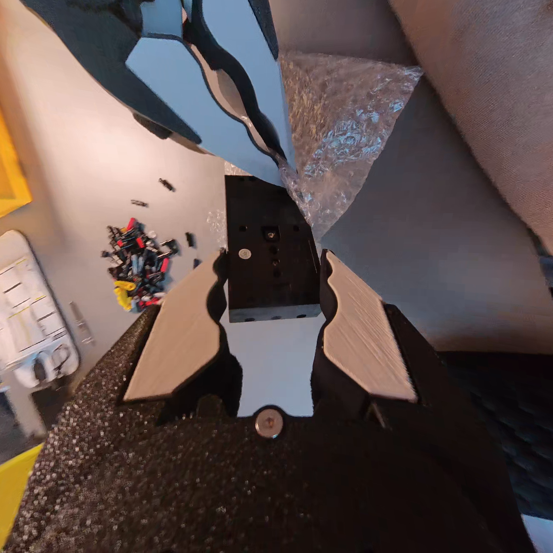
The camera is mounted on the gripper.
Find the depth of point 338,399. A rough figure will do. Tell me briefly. The photo places point 338,399 at a depth of 7 cm.
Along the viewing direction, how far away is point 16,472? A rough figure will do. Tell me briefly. Point 16,472 sits 36 cm from the camera.
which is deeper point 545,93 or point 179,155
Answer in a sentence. As for point 545,93 and point 179,155, the farther away is point 179,155.
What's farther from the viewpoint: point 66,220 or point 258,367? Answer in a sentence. As for point 66,220 and point 258,367, the farther away is point 66,220.
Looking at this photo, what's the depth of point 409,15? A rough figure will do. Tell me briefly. The camera depth at point 409,15 is 14 cm.
